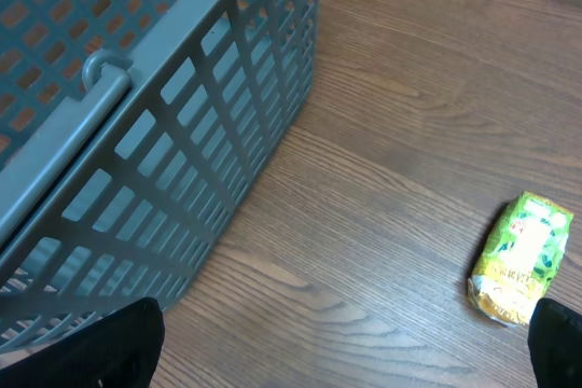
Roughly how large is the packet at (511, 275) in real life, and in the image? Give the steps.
True size ≈ 13.7 cm
Opposite edges: (491, 317), (549, 201)
Apparent size = √((549 - 491)² + (317 - 201)²) = 130 px
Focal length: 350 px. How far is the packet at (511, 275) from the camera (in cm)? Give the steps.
Distance from the camera = focal length · true size / apparent size = 350 · 13.7 / 130 = 36.9 cm
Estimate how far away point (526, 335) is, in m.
0.089
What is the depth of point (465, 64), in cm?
47.9
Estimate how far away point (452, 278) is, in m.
0.377
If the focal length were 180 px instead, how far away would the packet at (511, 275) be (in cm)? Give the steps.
Distance from the camera = focal length · true size / apparent size = 180 · 13.7 / 130 = 19.0 cm
